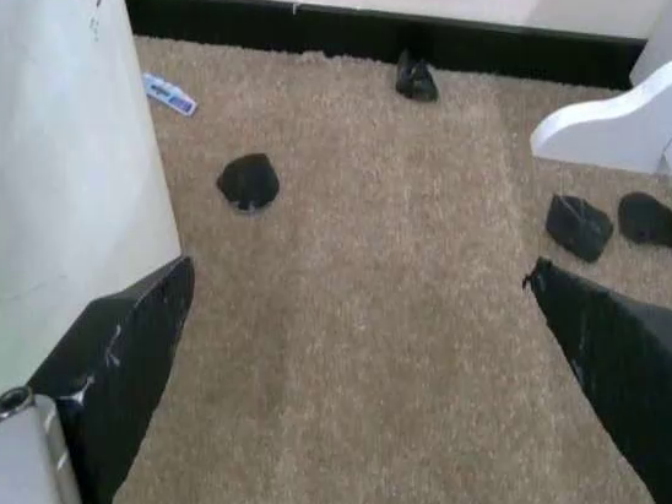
Give me the range from the camera to pixel 401,221. Answer in m.
Answer:
0.425 m
depth check: pixel 179,462 beyond pixel 380,128?
Answer:
no
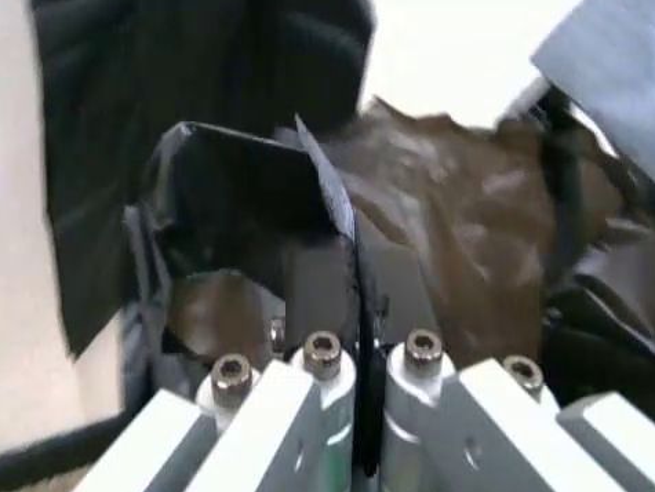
Give me the range from the camera to pixel 448,39. Answer in m.
Answer:
0.556 m
depth check: pixel 406,368 beyond pixel 608,95?
Answer:
no
